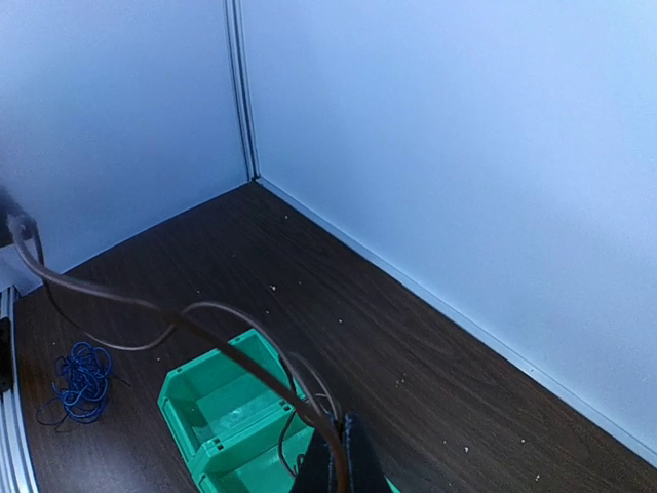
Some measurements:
From the lens, pixel [458, 414] is about 42.4 cm away.
Between pixel [154, 364] and pixel [228, 114], the one that comes first in depth is pixel [154, 364].
Straight-line distance, pixel [154, 364] to pixel [228, 114]: 62.3 cm.
The offset in depth of pixel [466, 214] relative to pixel [564, 34] is 21.7 cm.
The vector from pixel [466, 214] to pixel [458, 414] has a length of 28.6 cm.
From where the picture was taken, pixel [298, 325] is about 55.2 cm away.
The camera sees pixel [575, 421] at a depth of 38.6 cm.
